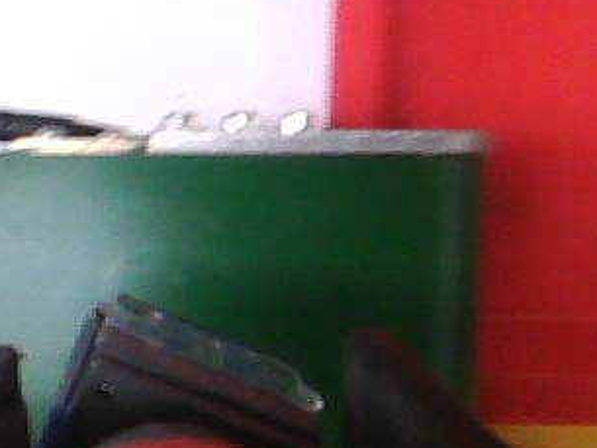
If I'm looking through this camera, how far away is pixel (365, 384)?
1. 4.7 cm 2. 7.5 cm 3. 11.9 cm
3
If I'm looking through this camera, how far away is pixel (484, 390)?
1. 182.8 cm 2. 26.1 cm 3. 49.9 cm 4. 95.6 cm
2
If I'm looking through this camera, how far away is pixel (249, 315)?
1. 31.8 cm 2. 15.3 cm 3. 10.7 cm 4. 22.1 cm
4
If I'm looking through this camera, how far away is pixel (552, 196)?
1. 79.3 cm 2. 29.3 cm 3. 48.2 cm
2
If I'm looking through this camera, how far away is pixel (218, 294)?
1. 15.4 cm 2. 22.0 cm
2
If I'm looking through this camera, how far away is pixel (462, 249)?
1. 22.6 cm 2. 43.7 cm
1
